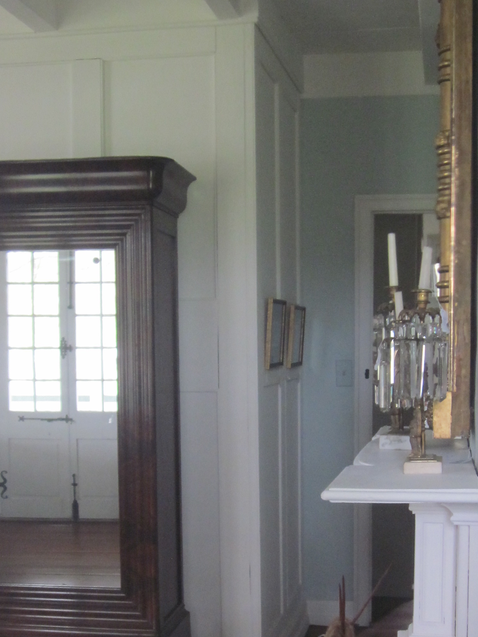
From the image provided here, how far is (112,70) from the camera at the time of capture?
4.02 metres

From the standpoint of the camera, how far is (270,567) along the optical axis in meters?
4.06

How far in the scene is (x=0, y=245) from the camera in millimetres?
3638

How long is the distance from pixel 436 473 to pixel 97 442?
187 centimetres

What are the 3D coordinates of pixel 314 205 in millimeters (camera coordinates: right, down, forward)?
(390, -570, 5049)

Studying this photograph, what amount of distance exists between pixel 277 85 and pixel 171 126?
0.70 m

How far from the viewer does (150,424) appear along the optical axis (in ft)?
11.4

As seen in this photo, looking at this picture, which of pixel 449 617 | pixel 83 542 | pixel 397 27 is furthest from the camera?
pixel 397 27

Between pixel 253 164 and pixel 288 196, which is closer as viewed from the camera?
pixel 253 164

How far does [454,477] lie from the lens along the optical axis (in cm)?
193

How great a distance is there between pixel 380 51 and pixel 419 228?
119 centimetres

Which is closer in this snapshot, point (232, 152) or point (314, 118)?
point (232, 152)

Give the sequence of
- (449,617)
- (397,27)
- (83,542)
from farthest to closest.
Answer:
(397,27) → (83,542) → (449,617)

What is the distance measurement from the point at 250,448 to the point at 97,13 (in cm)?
183

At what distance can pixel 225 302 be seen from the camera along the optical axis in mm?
3909

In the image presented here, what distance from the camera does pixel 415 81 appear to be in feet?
16.4

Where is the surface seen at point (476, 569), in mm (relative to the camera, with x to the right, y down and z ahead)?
(463, 489, 1848)

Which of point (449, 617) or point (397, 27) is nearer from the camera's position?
point (449, 617)

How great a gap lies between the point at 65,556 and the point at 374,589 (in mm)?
1188

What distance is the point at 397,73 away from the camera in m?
5.02

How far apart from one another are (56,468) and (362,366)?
6.34ft

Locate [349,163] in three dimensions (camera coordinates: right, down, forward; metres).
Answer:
(0.57, -0.78, 5.03)

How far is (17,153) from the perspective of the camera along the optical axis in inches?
159
